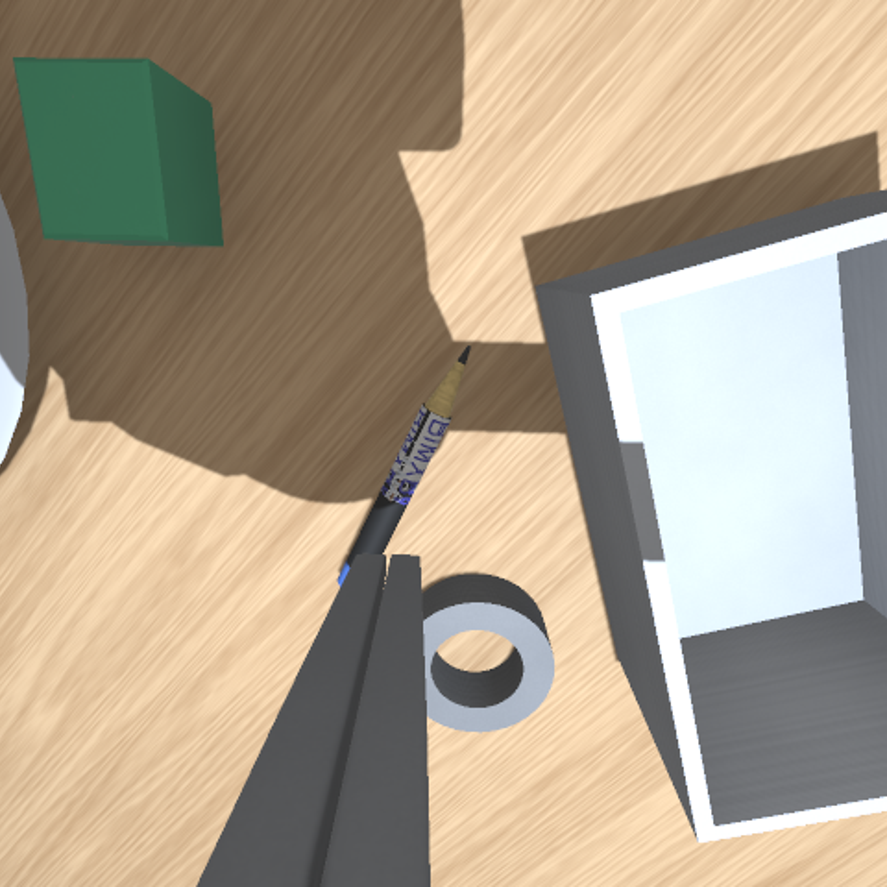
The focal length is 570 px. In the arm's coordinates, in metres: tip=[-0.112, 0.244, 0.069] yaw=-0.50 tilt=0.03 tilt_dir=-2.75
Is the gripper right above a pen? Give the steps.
Pen: at (409, 466)
Spot straight below the gripper: (409, 465)
Gap right in the image ≈ 0.000 m
Gap up in the image ≈ 0.000 m
Image right, in the arm's axes = (cos(yaw), sin(yaw)) = (cos(-0.50), sin(-0.50)) = (0.878, -0.479)
Image up, in the arm's axes = (-sin(yaw), cos(yaw)) = (0.479, 0.878)
Move = gap right × image right + gap up × image up = 0.000 × (0.878, -0.479) + 0.000 × (0.479, 0.878) = (0.000, 0.000) m
Goal = tip + move = (-0.112, 0.244) + (0.000, 0.000) = (-0.112, 0.244) m
Length of the move = √(0.000² + 0.000²) = 0.000 m
Lined up (within 0.02 m)? 0.000 < 0.02, so yes
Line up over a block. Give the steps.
Block: at (119, 152)
Spot straight below the gripper: (409, 465)
Gap right in the image ≈ -0.068 m
Gap up in the image ≈ 0.086 m
Image right, in the arm's axes = (cos(yaw), sin(yaw)) = (cos(-0.50), sin(-0.50)) = (0.878, -0.479)
Image up, in the arm's axes = (-sin(yaw), cos(yaw)) = (0.479, 0.878)
Move = gap right × image right + gap up × image up = -0.068 × (0.878, -0.479) + 0.086 × (0.479, 0.878) = (-0.019, 0.108) m
Goal = tip + move = (-0.112, 0.244) + (-0.019, 0.108) = (-0.131, 0.352) m
Length of the move = √((-0.019)² + 0.108²) = 0.110 m
Lined up to begin with (within 0.02 m)? 0.110 ≥ 0.02, so no
